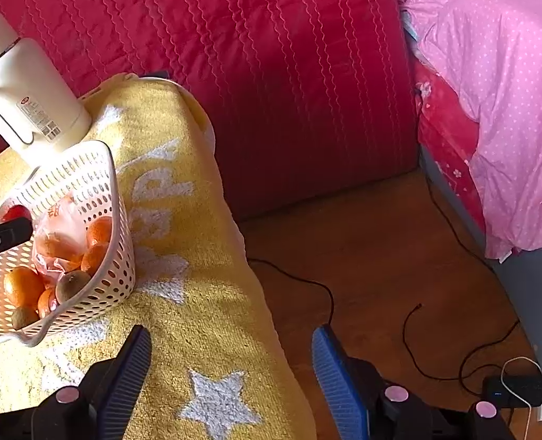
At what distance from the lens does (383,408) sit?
0.072 metres

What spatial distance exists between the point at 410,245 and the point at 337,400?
997 millimetres

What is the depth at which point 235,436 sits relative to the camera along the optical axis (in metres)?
0.171

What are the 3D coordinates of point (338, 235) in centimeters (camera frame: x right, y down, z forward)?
(22.2, 4.9, 104.7)

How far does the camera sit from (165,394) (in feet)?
0.631

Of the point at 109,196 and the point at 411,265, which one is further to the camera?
the point at 411,265

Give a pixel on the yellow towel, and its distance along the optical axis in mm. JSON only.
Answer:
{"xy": [191, 306], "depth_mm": 232}

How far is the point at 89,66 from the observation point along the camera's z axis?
724 mm

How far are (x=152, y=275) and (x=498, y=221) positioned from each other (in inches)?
33.36

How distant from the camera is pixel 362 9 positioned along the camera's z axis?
0.777 metres

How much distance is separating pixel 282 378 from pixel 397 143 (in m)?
1.037

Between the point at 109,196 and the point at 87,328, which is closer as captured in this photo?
the point at 87,328

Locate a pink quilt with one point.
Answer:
[537,80]

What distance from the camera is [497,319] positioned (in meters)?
0.775

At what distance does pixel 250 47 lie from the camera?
31.38 inches

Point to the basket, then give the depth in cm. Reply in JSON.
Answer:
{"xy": [107, 264], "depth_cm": 17.4}

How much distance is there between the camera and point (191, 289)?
9.30 inches

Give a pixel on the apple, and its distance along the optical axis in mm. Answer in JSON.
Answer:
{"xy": [15, 212], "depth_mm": 181}

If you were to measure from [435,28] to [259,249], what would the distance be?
956 mm

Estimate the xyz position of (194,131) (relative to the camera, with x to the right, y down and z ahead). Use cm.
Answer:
(-9.3, -11.4, 39.0)

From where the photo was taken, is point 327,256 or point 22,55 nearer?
point 22,55
